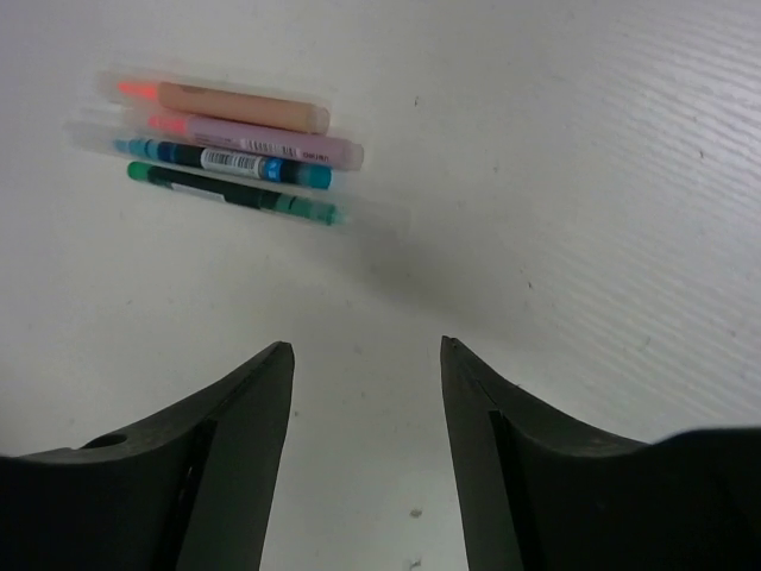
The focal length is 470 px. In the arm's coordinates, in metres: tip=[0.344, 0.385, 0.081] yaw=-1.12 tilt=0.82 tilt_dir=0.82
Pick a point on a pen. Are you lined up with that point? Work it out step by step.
Pen: pixel (205, 187)
Going straight down, the gripper lands at: (413, 322)
Offset right in the image: about -0.093 m
Offset up in the image: about 0.058 m
Image right, in the arm's axes = (cos(yaw), sin(yaw)) = (cos(-1.12), sin(-1.12)) = (0.436, -0.900)
Image up, in the arm's axes = (-sin(yaw), cos(yaw)) = (0.900, 0.436)
Move = offset right * image right + offset up * image up = -0.093 * (0.436, -0.900) + 0.058 * (0.900, 0.436) = (0.012, 0.109) m
Target = tip + move = (0.344, 0.385) + (0.012, 0.109) = (0.356, 0.494) m
Distance to move = sqrt(0.012^2 + 0.109^2) = 0.110 m
Lined up (within 0.02 m)? 0.110 >= 0.02, so no
